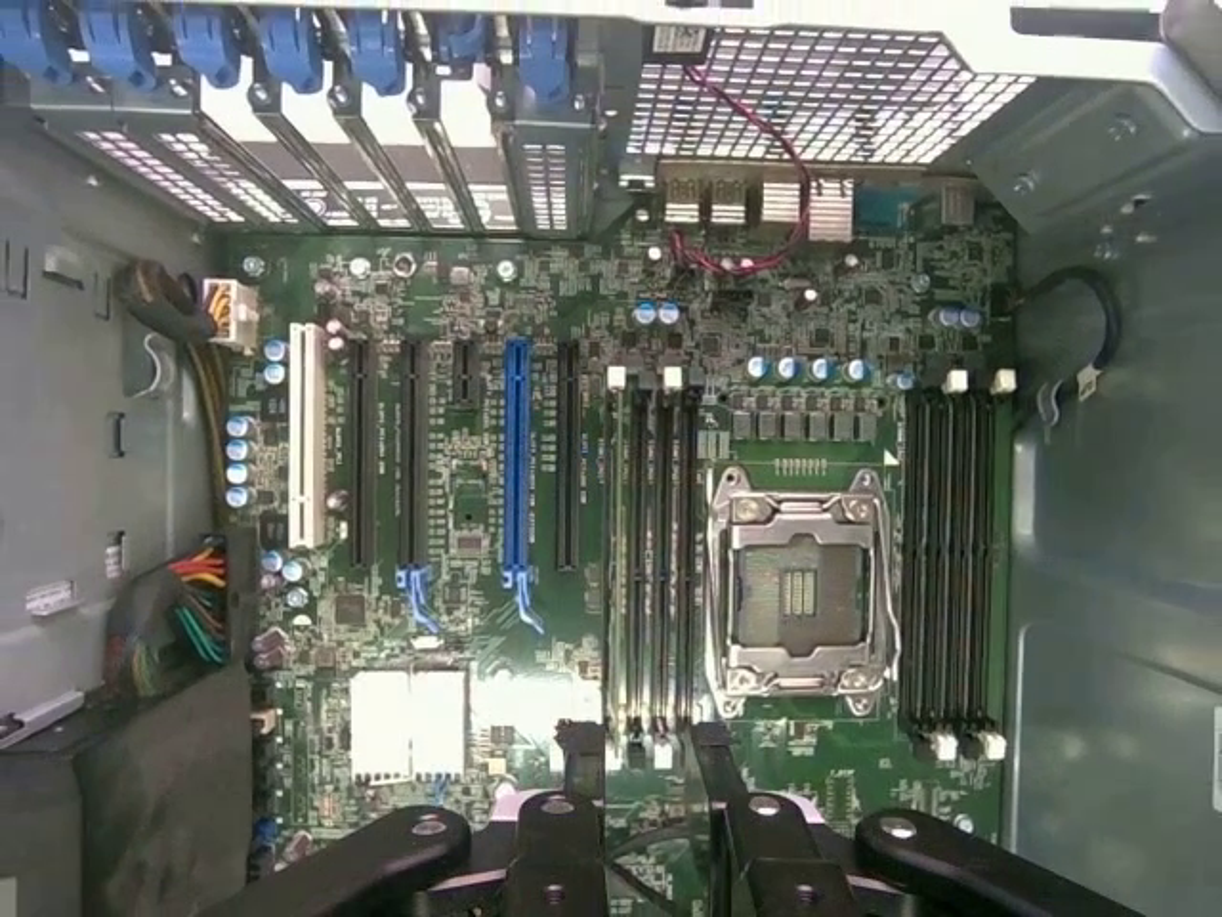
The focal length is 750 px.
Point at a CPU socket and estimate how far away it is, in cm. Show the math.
Location: (799, 612)
Edge pixels: (800, 492), (803, 695)
Apparent size = sqrt((803 - 800)**2 + (695 - 492)**2) = 203 px
Physical size ~ 8.4 cm
Depth = focal length * physical size / apparent size = 750 * 8.4 / 203 = 31.0 cm
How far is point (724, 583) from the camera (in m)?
0.310
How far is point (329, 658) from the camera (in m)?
0.305
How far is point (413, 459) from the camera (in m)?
0.305
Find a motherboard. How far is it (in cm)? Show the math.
Location: (600, 482)
Edge pixels: (264, 548), (1006, 524)
Apparent size = sqrt((1006 - 264)**2 + (548 - 524)**2) = 742 px
Physical size ~ 30.7 cm
Depth = focal length * physical size / apparent size = 750 * 30.7 / 742 = 31.0 cm
